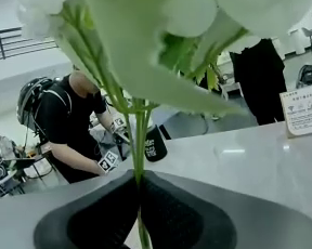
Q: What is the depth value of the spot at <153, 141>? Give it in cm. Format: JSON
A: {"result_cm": 56.4}
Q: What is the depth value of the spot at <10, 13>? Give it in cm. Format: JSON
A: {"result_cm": 266.4}
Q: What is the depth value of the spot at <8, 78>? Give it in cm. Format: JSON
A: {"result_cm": 283.9}
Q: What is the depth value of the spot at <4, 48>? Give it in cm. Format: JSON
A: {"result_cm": 270.1}
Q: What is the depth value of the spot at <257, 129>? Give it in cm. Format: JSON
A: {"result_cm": 49.5}
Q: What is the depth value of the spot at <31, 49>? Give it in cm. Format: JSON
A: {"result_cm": 316.8}
